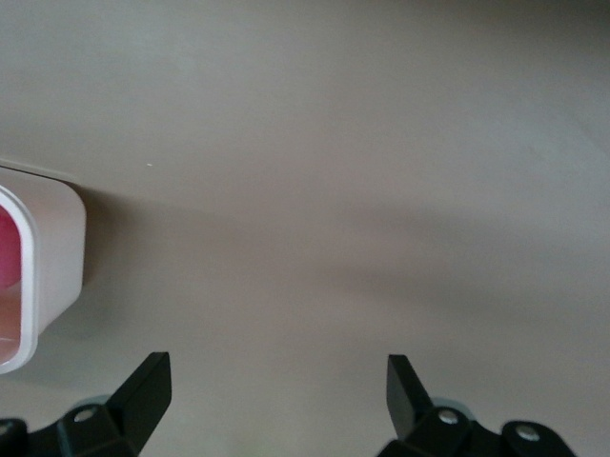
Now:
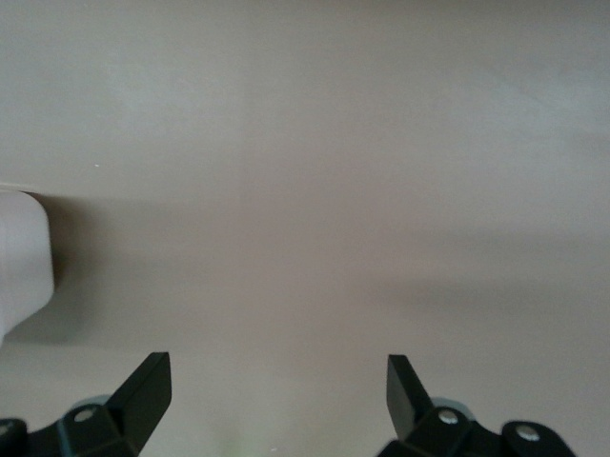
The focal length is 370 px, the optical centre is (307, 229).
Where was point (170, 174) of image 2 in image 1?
[230, 186]
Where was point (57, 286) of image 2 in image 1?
[87, 283]
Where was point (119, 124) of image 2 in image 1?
[182, 123]
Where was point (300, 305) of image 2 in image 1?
[342, 334]
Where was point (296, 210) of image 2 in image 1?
[358, 242]
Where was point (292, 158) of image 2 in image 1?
[364, 189]
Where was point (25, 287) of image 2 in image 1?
[60, 289]
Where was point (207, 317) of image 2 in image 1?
[243, 335]
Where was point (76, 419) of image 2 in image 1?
on the gripper
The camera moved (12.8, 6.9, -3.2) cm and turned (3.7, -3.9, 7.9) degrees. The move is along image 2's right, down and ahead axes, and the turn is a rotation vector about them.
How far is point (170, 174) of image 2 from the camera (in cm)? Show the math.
Same point in image 1: (230, 186)
Lens distortion: small
Without the rotation = (230, 186) rotated by (-3.7, 3.9, -7.9) degrees = (253, 219)
Shift in x = 253 - 170 = 83 px
Pixels from centre = 253 - 307 = -54 px
Depth = (focal length * move right - pixels from centre * move ahead) / shift = (370 * 12.8 - (-54) * (-3.2)) / 83 = (4736 - 172.8) / 83 = 4563.2 / 83 = 55.0 cm
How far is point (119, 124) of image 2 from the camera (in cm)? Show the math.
Same point in image 1: (182, 123)
Lens distortion: small
Without the rotation = (182, 123) rotated by (-3.7, 3.9, -7.9) degrees = (200, 166)
Shift in x = 200 - 119 = 81 px
Pixels from centre = 200 - 307 = -107 px
Depth = (focal length * move right - pixels from centre * move ahead) / shift = (370 * 12.8 - (-107) * (-3.2)) / 81 = (4736 - 342.4) / 81 = 4393.6 / 81 = 54.2 cm
